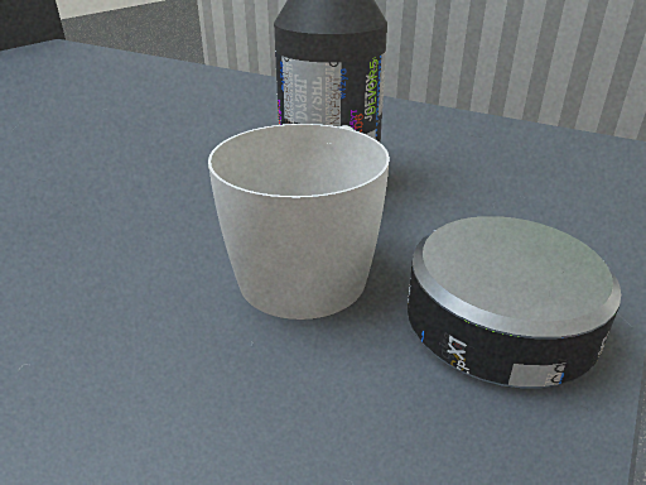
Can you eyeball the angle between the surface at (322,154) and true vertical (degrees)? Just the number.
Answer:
3
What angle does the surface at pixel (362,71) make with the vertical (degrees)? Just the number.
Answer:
0
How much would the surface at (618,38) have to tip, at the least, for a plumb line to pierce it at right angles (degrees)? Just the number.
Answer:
90
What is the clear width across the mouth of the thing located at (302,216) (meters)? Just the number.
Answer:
0.078
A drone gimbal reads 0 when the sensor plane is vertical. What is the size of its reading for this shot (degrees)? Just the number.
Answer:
33
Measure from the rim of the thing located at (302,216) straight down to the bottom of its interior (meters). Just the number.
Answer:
0.066
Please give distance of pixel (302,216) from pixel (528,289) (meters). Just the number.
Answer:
0.094
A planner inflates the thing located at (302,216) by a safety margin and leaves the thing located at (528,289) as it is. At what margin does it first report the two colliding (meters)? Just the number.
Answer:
0.019
